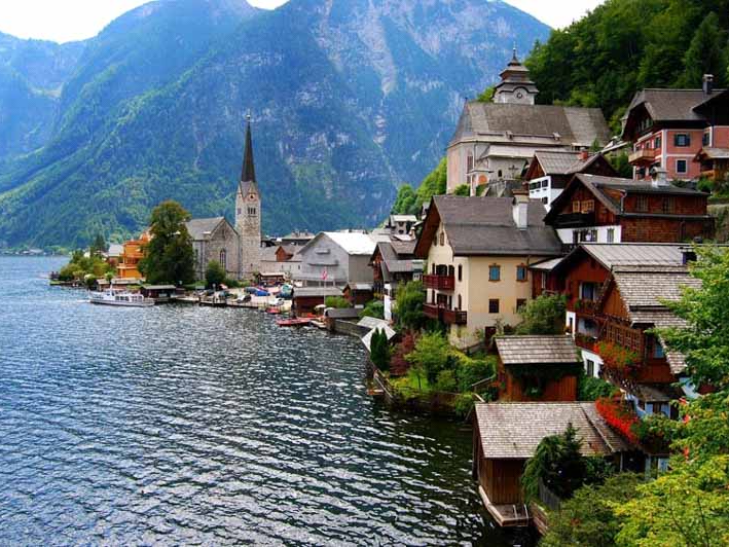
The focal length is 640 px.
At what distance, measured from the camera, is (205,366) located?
171ft

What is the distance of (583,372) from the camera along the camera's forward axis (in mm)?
30895

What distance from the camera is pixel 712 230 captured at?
41.0 metres

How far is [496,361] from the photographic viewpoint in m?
37.8

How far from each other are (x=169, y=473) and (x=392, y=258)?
43800mm

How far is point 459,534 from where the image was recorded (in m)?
22.2

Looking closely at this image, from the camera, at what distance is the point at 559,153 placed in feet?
193

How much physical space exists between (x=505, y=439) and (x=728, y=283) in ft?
37.3

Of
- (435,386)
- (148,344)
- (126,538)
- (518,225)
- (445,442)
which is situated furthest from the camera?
(148,344)

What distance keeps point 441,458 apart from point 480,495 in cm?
452

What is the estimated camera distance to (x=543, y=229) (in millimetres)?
45968

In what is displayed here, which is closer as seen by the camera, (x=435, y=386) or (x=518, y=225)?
(x=435, y=386)

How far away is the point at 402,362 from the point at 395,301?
707 inches

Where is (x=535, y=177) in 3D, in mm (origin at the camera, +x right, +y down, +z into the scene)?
(15413, -8675, 57774)

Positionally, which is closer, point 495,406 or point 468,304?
point 495,406

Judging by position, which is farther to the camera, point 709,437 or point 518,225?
point 518,225

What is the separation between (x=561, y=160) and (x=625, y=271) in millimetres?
31215

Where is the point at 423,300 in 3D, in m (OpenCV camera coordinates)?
(4.67, 2.17, 50.96)

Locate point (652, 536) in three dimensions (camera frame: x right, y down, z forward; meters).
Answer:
(5.10, 4.65, 11.33)

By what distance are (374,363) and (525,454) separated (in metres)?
21.8

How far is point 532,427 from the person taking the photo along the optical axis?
24249 millimetres

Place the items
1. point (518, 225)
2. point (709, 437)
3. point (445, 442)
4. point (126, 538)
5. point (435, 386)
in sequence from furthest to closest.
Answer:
point (518, 225)
point (435, 386)
point (445, 442)
point (126, 538)
point (709, 437)

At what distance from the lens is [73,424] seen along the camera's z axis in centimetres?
3595
